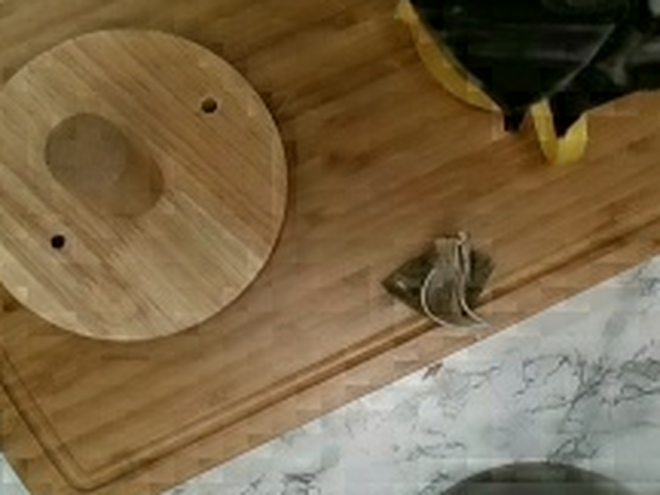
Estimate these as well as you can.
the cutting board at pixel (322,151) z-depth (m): 0.456
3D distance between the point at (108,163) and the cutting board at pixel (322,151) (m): 0.123
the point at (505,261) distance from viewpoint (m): 0.454
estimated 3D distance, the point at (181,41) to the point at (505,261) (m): 0.183
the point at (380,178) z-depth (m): 0.455
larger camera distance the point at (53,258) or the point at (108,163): point at (53,258)
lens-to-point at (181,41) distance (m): 0.437
